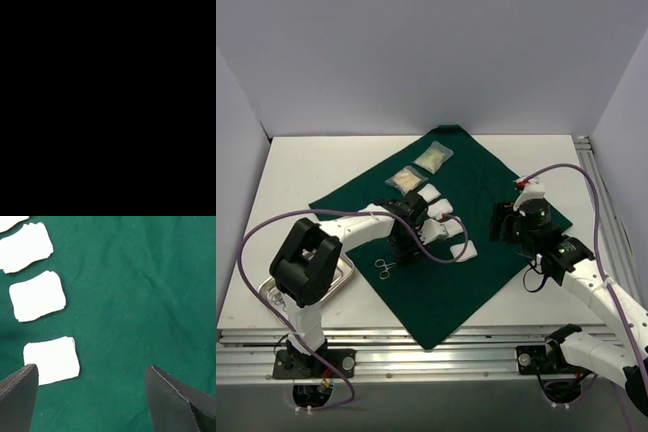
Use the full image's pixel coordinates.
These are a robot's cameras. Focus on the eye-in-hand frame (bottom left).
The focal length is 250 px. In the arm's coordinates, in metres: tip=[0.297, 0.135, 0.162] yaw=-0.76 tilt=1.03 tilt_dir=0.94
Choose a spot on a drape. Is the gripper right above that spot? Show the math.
Drape: pixel (156, 279)
Where the gripper would land: (115, 369)
Offset right in the picture ≈ 0.051 m
Offset up in the picture ≈ 0.109 m
Picture right, in the arm's axes = (cos(yaw), sin(yaw)) = (cos(-0.76), sin(-0.76)) = (0.725, -0.689)
Picture up, in the arm's axes = (-sin(yaw), cos(yaw)) = (0.689, 0.725)
Move = offset right * picture right + offset up * picture up = 0.051 * (0.725, -0.689) + 0.109 * (0.689, 0.725) = (0.112, 0.044) m
New position = tip + move = (0.297, 0.135) + (0.112, 0.044) = (0.409, 0.179) m
Distance to move = sqrt(0.112^2 + 0.044^2) = 0.120 m
Lined up (within 0.02 m)? 0.120 >= 0.02, so no
